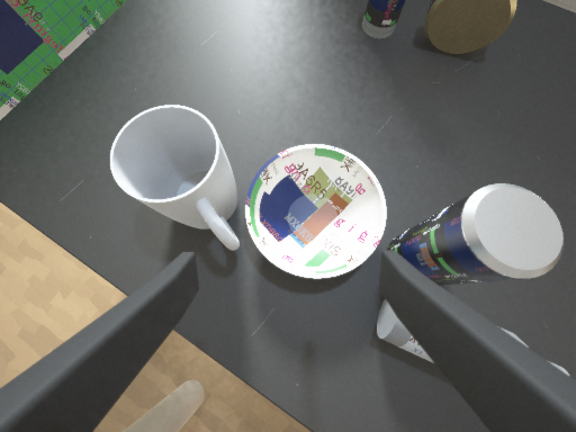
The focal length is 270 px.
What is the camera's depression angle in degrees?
74
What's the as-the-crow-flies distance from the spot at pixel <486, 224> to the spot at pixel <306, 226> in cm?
16.1
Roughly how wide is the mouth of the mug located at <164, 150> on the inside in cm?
7.4
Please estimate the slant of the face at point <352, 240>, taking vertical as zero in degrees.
49
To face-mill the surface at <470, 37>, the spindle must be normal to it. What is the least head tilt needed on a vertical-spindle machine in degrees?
90
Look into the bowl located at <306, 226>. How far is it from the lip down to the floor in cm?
3.7
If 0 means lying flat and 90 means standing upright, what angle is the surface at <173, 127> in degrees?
89
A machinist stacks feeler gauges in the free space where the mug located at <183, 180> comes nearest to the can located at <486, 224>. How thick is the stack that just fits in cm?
13.7
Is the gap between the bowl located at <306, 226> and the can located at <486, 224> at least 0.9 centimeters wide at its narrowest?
Yes.
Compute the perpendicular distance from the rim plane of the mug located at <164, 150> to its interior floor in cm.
9.8
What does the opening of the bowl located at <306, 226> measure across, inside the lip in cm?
12.0
